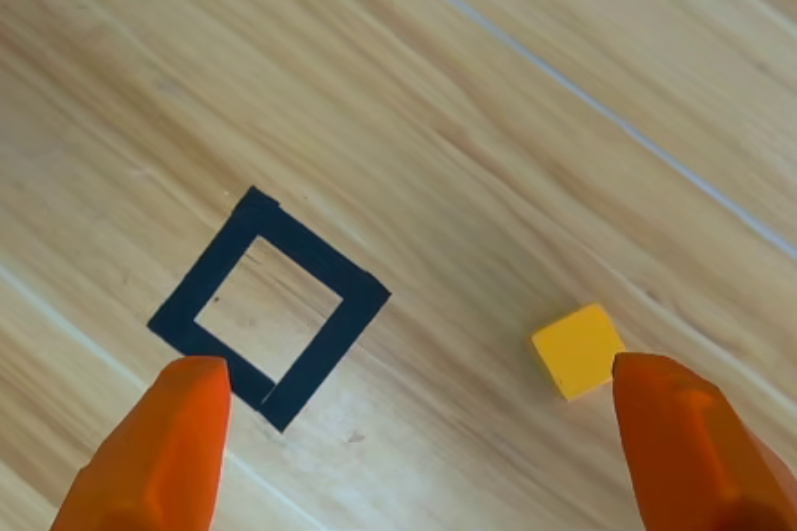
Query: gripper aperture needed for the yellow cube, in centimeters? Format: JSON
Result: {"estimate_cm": 4.1}
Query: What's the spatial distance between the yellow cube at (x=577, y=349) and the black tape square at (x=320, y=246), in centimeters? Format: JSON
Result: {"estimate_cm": 15.5}
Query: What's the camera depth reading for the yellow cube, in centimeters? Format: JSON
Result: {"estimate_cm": 35.8}
